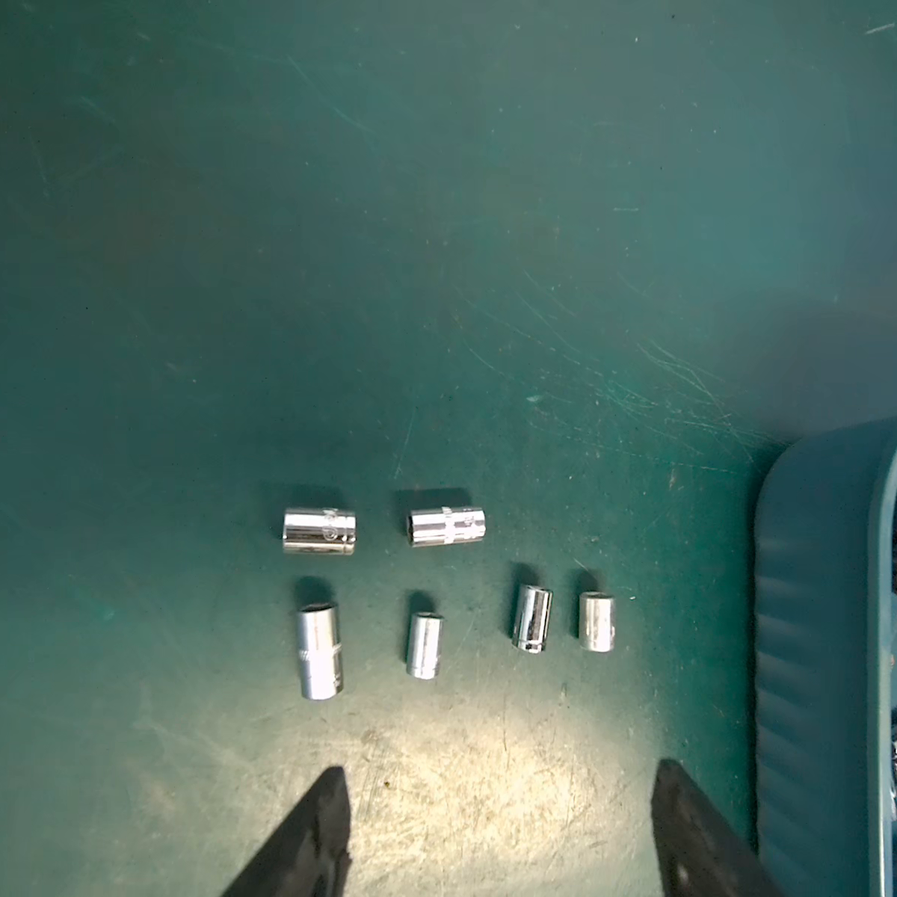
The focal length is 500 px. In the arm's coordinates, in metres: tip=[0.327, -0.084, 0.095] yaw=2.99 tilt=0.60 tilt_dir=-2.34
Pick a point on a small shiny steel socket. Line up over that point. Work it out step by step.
Small shiny steel socket: pixel (318, 624)
Where the gripper would land: (420, 631)
Offset right in the picture ≈ -0.032 m
Offset up in the picture ≈ 0.006 m
Picture right, in the arm's axes = (cos(yaw), sin(yaw)) = (cos(2.99), sin(2.99)) = (-0.989, 0.151)
Picture up, in the arm's axes = (-sin(yaw), cos(yaw)) = (-0.151, -0.989)
Move = offset right · picture right + offset up · picture up = -0.032 · (-0.989, 0.151) + 0.006 · (-0.151, -0.989) = (0.031, -0.011) m
Goal = tip + move = (0.327, -0.084) + (0.031, -0.011) = (0.358, -0.095) m
Length of the move = √(0.031² + (-0.011)²) = 0.033 m
Lined up before moving (within 0.02 m)? 0.033 ≥ 0.02, so no
